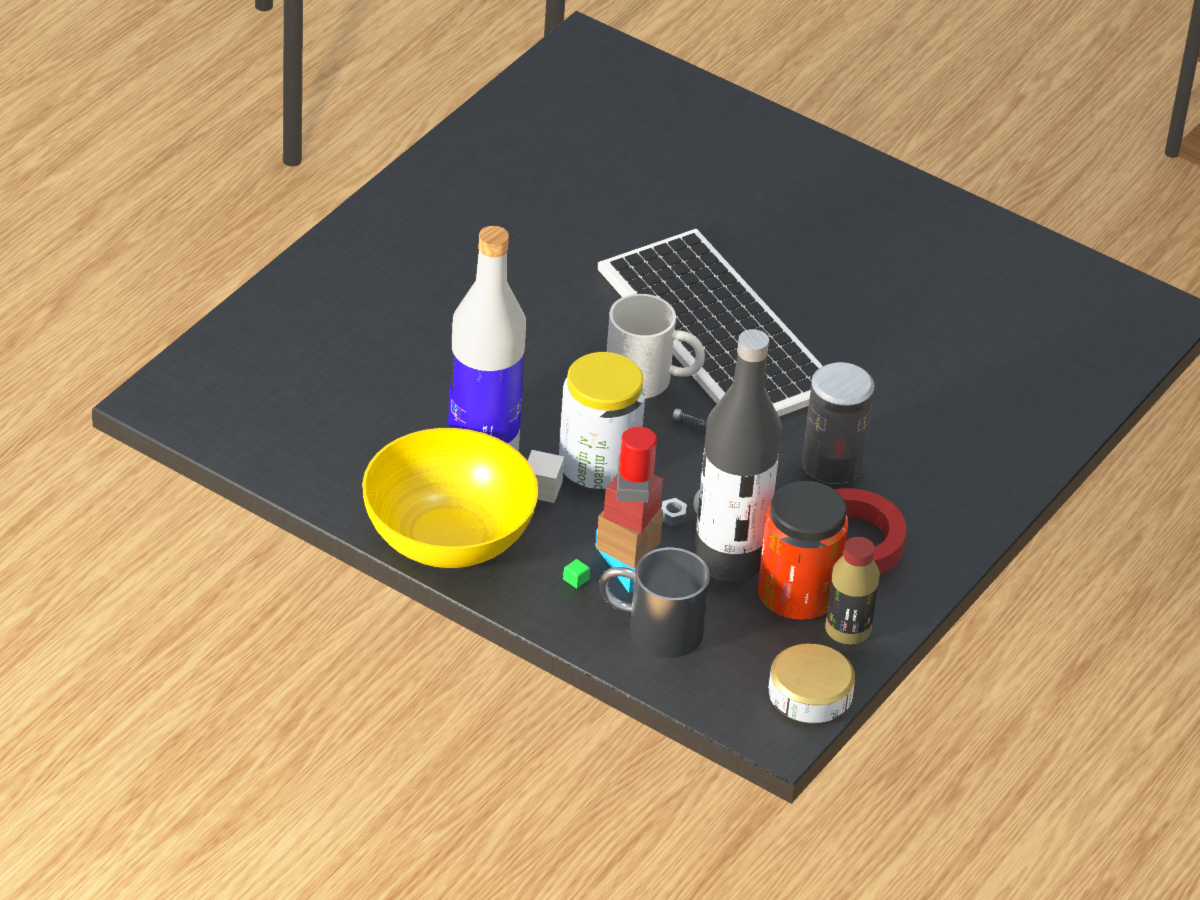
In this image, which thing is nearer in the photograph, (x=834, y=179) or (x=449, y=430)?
(x=449, y=430)

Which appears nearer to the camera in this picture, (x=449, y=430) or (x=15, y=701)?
(x=449, y=430)

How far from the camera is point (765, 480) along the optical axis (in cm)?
411.2

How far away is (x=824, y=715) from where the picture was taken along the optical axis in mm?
4044

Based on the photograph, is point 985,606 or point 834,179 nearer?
point 834,179

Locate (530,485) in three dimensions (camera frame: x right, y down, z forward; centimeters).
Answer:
(-7.2, 3.7, 420.3)

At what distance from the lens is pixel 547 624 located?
4136 mm

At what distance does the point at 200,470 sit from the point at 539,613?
412mm

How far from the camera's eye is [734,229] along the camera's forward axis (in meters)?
4.62

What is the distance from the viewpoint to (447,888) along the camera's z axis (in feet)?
16.23

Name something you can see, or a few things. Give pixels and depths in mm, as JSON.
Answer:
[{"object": "jar", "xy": [801, 548], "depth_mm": 4086}, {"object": "mug", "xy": [664, 601], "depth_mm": 4057}]

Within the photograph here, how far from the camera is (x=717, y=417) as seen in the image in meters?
4.08

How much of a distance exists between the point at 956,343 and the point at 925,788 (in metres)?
0.83

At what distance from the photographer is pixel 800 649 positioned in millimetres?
4081

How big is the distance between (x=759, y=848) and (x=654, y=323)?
893 millimetres

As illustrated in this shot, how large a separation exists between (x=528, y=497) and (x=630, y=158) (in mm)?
638

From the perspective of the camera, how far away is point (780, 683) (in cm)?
404.5

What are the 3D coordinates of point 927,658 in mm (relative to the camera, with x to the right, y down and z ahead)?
(427, 272, 5282)
